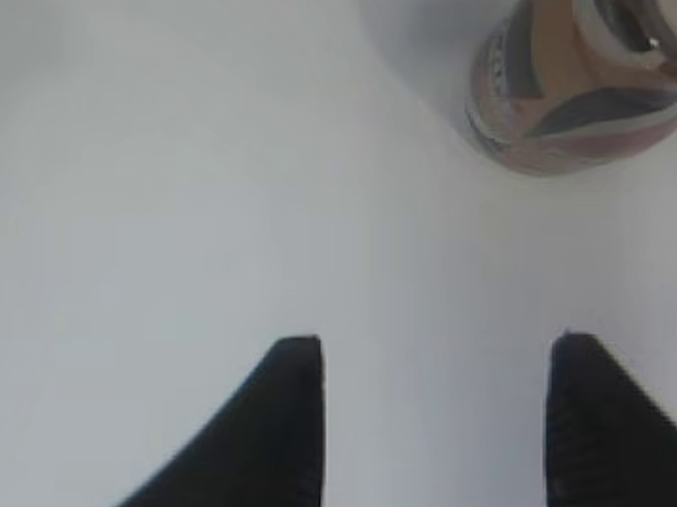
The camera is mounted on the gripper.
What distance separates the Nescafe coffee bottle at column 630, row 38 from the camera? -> 0.203 metres
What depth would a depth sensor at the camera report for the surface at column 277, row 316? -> 0.329 metres
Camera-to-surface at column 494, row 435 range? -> 0.334 metres
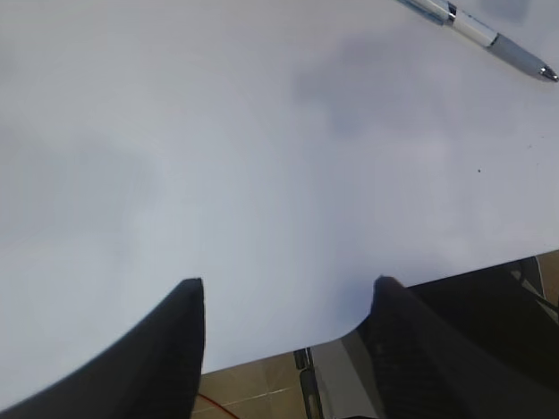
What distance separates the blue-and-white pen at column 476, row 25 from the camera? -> 0.305 metres
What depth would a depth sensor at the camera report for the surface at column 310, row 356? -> 0.996 metres
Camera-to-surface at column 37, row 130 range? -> 0.309 metres
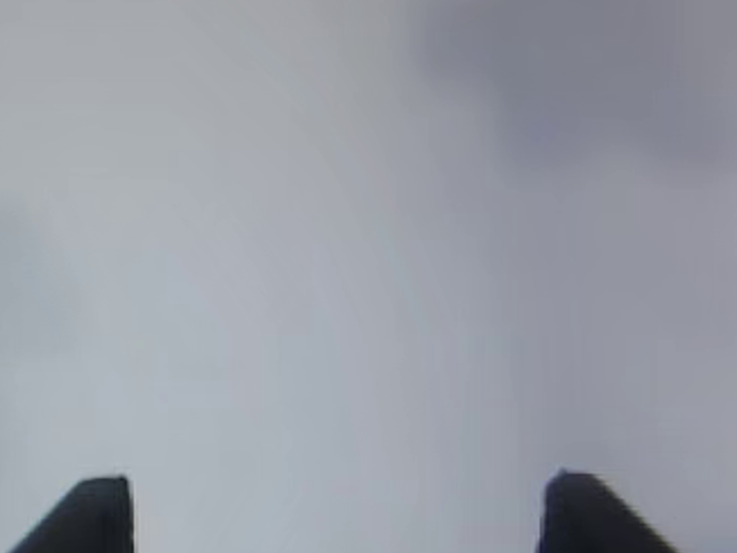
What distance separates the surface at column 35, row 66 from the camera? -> 0.323 metres
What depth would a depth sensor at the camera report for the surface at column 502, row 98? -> 0.325 metres
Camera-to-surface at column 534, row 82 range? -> 0.326 metres
